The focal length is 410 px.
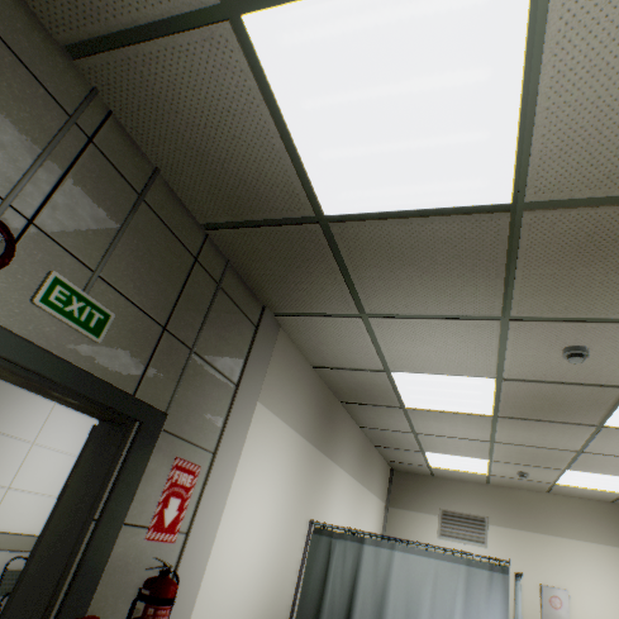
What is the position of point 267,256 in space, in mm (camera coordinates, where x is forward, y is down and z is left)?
(2714, -337, 260)

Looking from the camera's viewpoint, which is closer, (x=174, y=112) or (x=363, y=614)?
(x=174, y=112)

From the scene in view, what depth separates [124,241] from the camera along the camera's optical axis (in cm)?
210

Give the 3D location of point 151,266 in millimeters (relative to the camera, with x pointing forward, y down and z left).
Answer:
(2250, -217, 823)

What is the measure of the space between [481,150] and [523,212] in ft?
1.36

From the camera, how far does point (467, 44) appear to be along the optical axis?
1.40m

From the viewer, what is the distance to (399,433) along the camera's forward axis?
5516mm

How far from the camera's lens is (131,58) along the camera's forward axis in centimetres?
180

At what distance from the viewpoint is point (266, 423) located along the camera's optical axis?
3.33 metres

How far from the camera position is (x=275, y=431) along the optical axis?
11.4 feet

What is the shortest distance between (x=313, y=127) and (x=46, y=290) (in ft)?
4.22

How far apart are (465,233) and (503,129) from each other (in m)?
0.60

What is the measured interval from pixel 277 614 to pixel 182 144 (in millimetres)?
3827

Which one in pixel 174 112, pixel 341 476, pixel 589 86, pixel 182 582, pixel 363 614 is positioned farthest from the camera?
pixel 341 476

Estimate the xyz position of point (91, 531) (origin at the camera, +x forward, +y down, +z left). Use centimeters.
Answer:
(190, 103, 100)

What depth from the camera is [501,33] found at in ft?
4.40

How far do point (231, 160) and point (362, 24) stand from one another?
2.97 ft

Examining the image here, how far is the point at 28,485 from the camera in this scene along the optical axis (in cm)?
483

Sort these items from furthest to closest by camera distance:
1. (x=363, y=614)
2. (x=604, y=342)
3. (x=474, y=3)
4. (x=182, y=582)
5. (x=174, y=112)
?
(x=363, y=614) > (x=604, y=342) > (x=182, y=582) > (x=174, y=112) > (x=474, y=3)

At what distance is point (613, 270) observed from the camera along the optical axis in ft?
6.69

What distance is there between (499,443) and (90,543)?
4650 mm

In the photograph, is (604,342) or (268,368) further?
(268,368)

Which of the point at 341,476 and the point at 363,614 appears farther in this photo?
the point at 341,476
